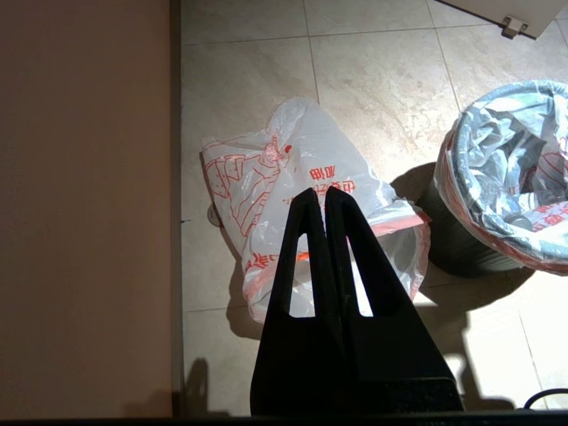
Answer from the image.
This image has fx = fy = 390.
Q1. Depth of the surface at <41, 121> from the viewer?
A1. Somewhere near 25.1 cm.

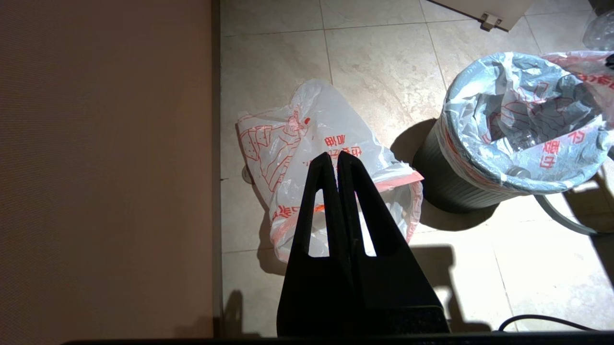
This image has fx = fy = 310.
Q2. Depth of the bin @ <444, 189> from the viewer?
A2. Somewhere near 61.2 cm.

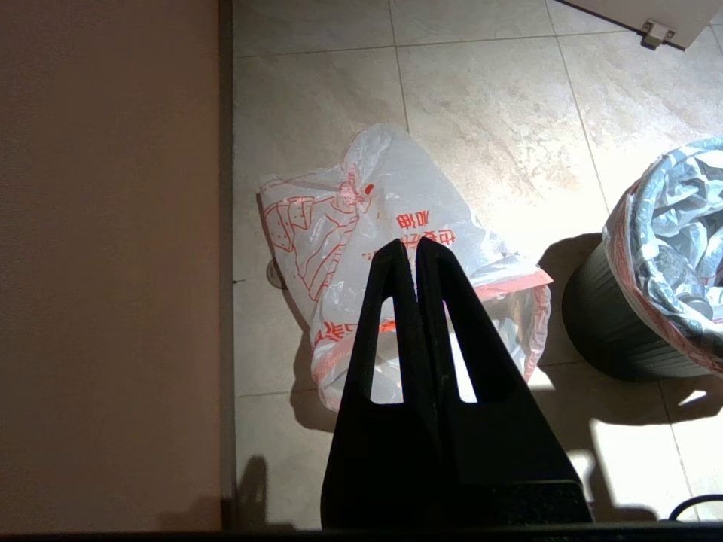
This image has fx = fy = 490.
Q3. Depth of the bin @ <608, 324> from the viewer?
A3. Somewhere near 59.5 cm.

